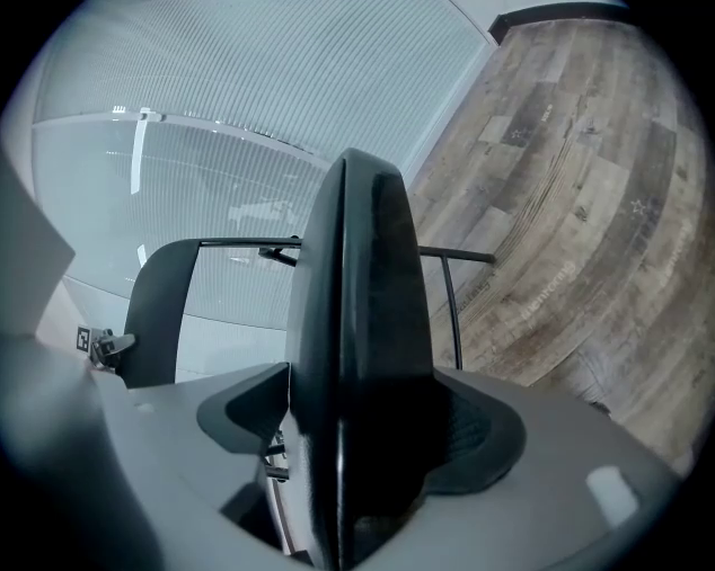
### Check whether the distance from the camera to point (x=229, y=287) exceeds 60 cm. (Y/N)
Y

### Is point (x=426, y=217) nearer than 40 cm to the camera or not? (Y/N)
N

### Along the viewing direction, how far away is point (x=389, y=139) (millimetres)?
From the viewpoint of this photo, point (x=389, y=139) is 600 mm away.

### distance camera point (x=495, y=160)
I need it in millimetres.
Point (x=495, y=160) appears at a camera distance of 391 mm.

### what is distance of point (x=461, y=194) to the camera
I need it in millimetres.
The estimated depth of point (x=461, y=194) from the camera is 496 mm.

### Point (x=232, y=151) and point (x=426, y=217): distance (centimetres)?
The segment joining point (x=232, y=151) and point (x=426, y=217) has a length of 82.0 cm.

